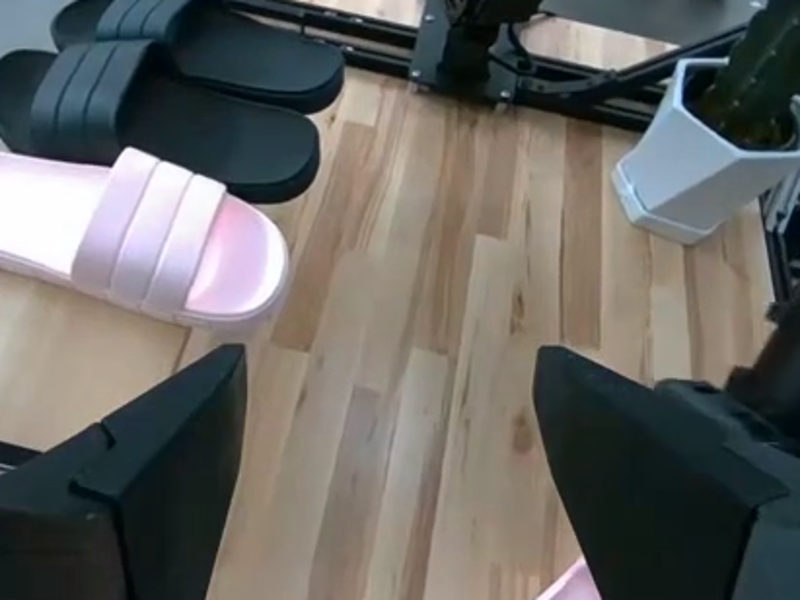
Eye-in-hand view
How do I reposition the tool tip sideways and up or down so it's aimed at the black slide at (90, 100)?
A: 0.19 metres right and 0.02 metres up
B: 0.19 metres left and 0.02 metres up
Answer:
B: 0.19 metres left and 0.02 metres up
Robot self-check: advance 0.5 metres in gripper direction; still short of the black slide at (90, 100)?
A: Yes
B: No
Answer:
B: No
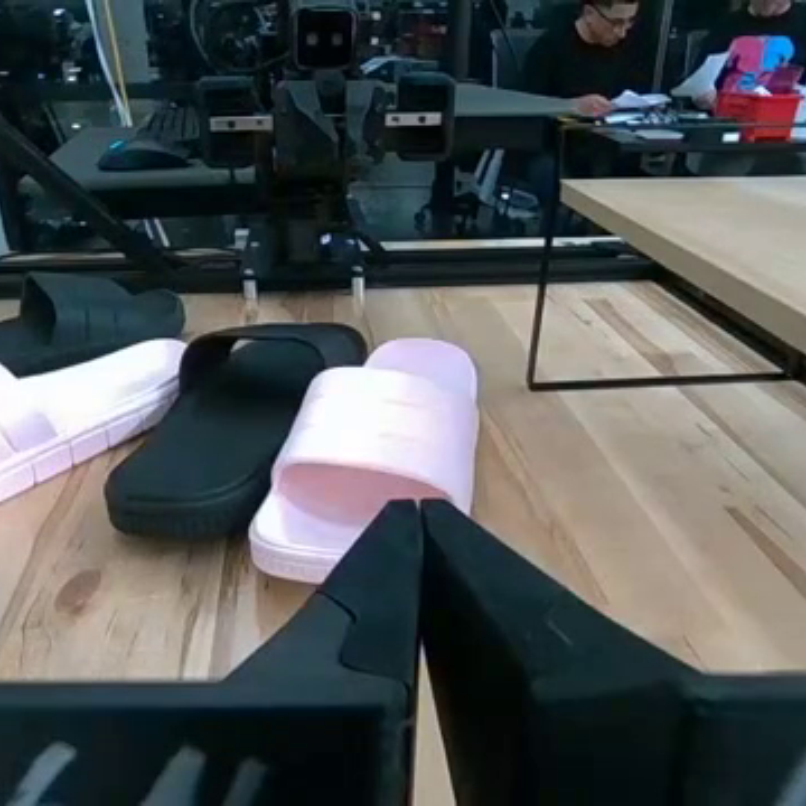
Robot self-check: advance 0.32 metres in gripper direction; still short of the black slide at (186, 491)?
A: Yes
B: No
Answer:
B: No
